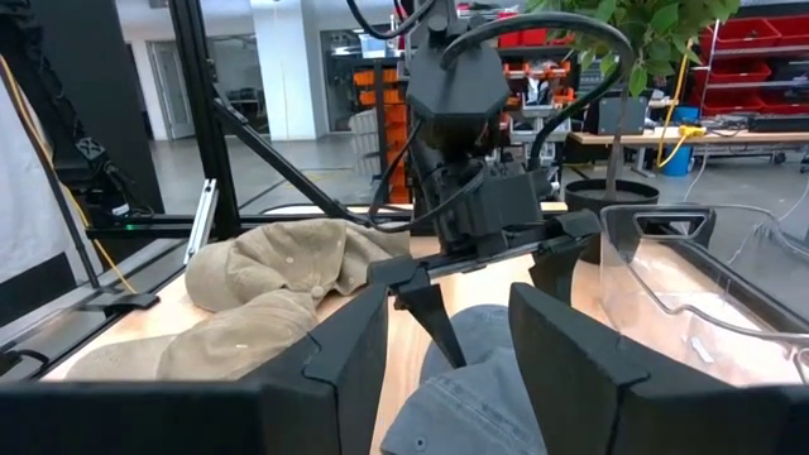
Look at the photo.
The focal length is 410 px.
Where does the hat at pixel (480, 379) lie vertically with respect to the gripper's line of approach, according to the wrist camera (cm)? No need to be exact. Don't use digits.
Twelve centimetres down.
